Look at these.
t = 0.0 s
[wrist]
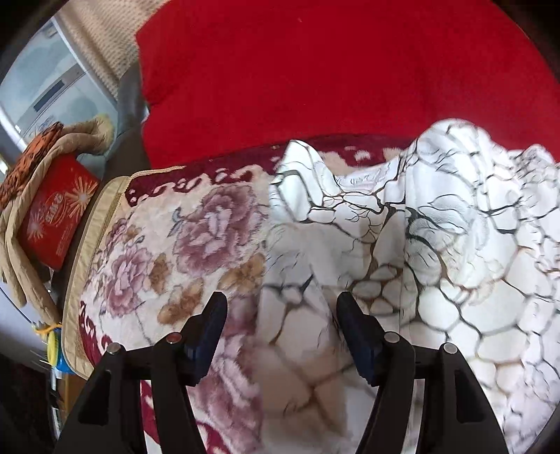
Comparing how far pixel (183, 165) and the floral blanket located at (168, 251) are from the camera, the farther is pixel (183, 165).
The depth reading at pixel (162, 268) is 261mm.
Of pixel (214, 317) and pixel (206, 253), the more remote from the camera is pixel (206, 253).
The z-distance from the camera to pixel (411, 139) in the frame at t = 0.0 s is 222mm.
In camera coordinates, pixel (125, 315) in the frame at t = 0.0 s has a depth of 239mm.
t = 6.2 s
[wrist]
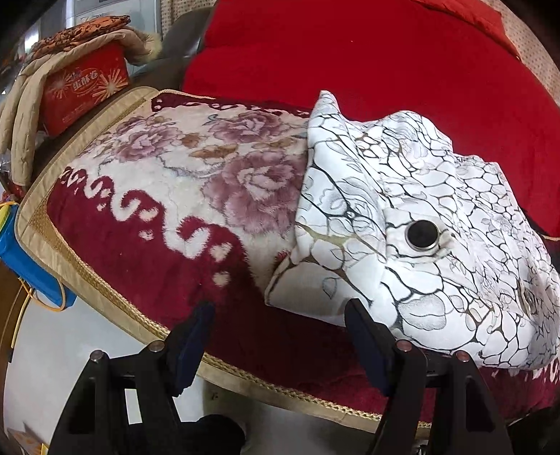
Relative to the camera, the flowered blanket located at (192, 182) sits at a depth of 243mm.
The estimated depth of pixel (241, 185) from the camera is 237mm.
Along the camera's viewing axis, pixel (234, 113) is 405mm out.
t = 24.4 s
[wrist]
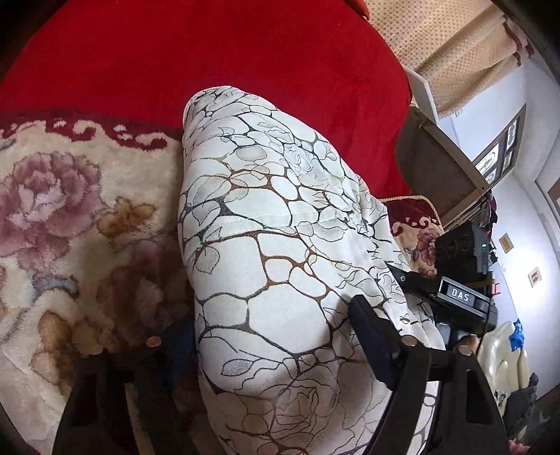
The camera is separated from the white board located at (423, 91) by 536mm.
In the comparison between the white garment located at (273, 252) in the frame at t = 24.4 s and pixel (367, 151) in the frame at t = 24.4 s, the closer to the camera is the white garment located at (273, 252) in the frame at t = 24.4 s.
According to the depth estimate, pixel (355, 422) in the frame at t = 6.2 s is 133mm from the camera.
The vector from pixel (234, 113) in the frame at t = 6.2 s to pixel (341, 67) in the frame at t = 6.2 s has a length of 289mm.
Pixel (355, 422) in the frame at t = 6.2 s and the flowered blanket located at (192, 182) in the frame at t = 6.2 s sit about 306mm from each other.
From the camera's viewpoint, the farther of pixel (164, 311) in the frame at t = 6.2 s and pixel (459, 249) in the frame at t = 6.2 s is pixel (164, 311) in the frame at t = 6.2 s.
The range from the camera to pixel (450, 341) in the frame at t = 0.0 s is 87mm.
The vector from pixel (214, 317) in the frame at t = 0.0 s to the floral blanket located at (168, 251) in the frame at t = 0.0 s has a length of 222mm.
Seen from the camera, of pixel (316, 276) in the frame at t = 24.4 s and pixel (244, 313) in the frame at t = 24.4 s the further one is pixel (316, 276) in the frame at t = 24.4 s.
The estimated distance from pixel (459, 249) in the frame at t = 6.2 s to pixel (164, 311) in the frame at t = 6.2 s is 258mm.
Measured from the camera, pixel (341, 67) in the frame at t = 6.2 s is 420mm away.
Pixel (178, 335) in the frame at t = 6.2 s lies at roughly 76mm from the camera.
